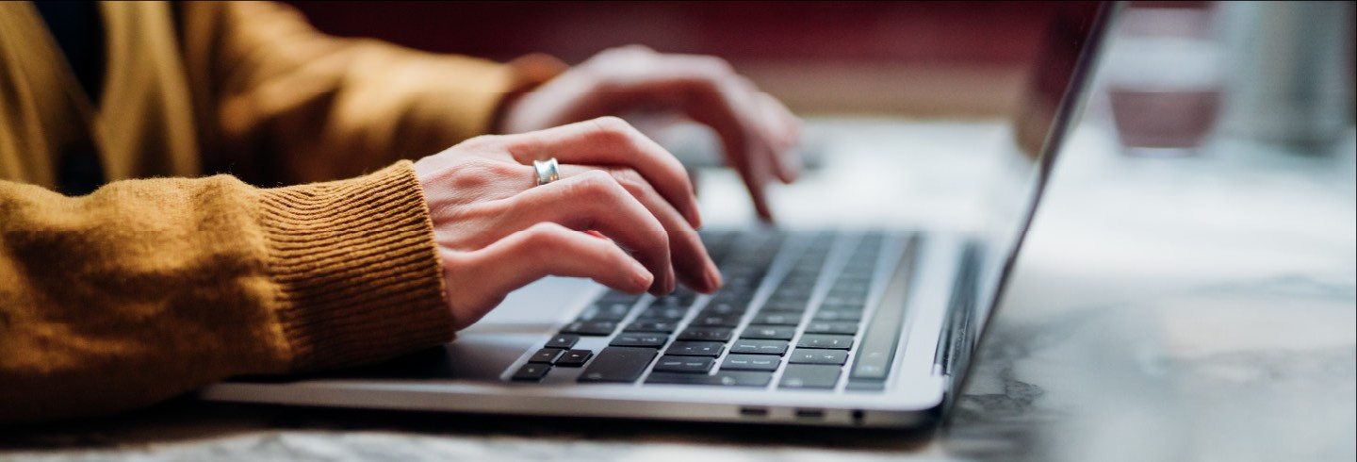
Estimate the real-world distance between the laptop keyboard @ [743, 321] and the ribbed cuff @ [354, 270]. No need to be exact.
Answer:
They're about 14 cm apart.
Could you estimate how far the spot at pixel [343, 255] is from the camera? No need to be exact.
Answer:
43 cm.
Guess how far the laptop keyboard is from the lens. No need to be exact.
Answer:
The laptop keyboard sits about 48 cm away.
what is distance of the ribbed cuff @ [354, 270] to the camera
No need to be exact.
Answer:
It's 43 cm away.
